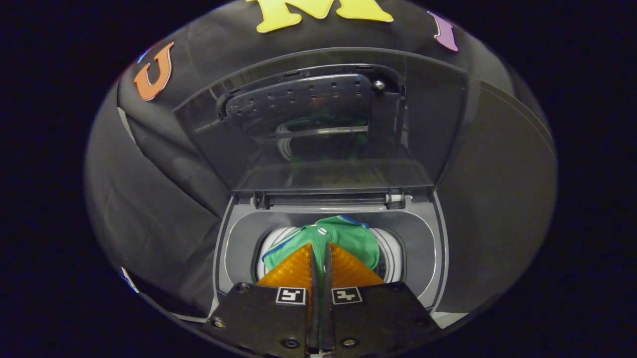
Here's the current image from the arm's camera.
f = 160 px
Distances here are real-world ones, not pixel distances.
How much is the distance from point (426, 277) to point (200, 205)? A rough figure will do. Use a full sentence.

Measured point to point, point (426, 277) and point (200, 205) are 1091 mm apart.

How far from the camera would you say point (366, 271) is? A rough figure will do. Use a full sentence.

The picture puts point (366, 271) at a depth of 89 mm.

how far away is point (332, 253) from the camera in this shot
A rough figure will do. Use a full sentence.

Relative to the camera, point (332, 253) sits at a depth of 117 mm.

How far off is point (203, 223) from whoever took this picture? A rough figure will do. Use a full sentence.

From where the picture was taken, point (203, 223) is about 793 mm away.

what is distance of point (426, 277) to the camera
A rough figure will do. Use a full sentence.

From where the picture was taken, point (426, 277) is about 136 mm away.

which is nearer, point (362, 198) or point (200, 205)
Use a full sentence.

Between point (362, 198) and point (200, 205), the one that comes first in depth is point (362, 198).

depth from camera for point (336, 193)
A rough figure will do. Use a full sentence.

Relative to the camera, point (336, 193) sits at a depth of 240 mm.

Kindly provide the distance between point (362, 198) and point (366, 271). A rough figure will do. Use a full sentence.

The actual distance between point (362, 198) and point (366, 271) is close to 160 mm.

